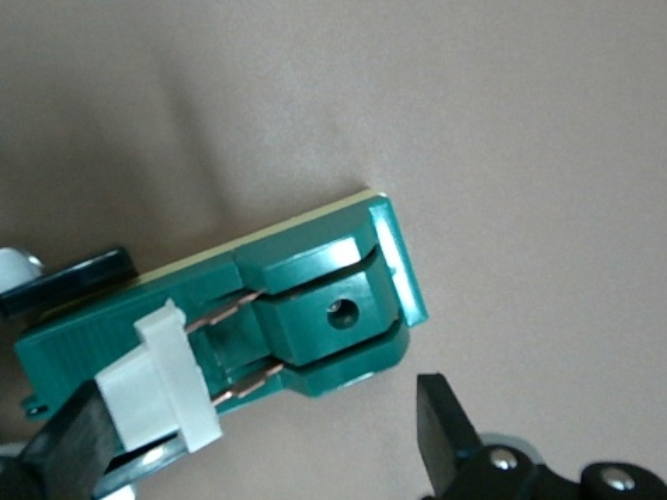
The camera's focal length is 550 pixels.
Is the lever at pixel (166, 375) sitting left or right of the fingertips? I'm going with left.
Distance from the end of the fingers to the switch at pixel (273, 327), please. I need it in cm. Roughly 2.7 cm.
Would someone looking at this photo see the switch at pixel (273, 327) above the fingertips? Yes.
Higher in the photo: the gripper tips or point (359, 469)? The gripper tips are higher in the photo.
